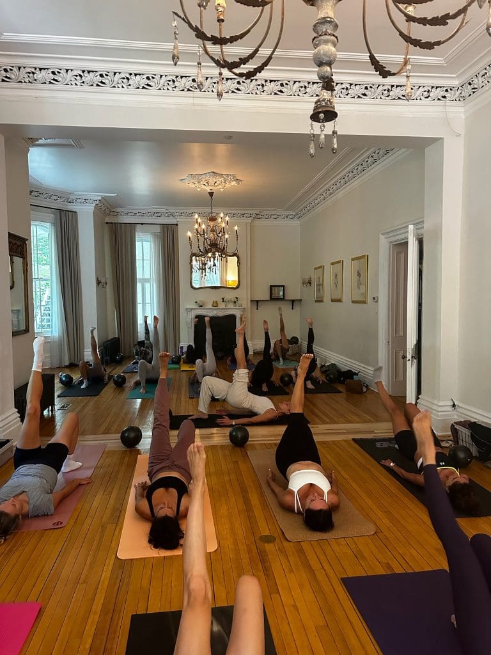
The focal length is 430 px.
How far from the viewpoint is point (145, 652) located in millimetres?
1854

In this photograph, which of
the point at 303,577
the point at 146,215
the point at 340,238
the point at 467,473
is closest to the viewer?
the point at 303,577

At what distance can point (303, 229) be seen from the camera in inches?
413

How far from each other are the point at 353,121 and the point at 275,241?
6642 millimetres

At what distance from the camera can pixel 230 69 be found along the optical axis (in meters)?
1.87

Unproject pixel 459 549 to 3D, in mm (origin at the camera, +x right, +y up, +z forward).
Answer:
(775, -805, 1552)

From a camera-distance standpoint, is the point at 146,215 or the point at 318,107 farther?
the point at 146,215

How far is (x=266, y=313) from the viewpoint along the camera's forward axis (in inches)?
430

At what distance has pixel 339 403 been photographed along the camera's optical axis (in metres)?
5.90

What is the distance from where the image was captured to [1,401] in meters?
4.09

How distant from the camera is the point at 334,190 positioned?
26.4ft

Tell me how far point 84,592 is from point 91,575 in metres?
0.14

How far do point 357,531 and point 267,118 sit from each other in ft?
11.9

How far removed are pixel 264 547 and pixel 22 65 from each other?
4.38 meters

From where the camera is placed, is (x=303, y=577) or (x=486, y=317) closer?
(x=303, y=577)

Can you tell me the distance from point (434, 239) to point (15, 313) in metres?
4.74

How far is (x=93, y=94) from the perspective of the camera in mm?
3900

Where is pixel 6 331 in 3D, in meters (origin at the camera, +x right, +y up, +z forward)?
(-2.31, -0.04, 4.14)

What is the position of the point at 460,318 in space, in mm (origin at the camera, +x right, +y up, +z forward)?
(2219, 89, 4418)

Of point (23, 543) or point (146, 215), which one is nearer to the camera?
point (23, 543)

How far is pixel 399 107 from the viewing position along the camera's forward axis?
13.9ft

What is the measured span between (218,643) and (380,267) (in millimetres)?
5374

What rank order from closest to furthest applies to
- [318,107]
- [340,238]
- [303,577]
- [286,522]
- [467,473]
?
1. [318,107]
2. [303,577]
3. [286,522]
4. [467,473]
5. [340,238]
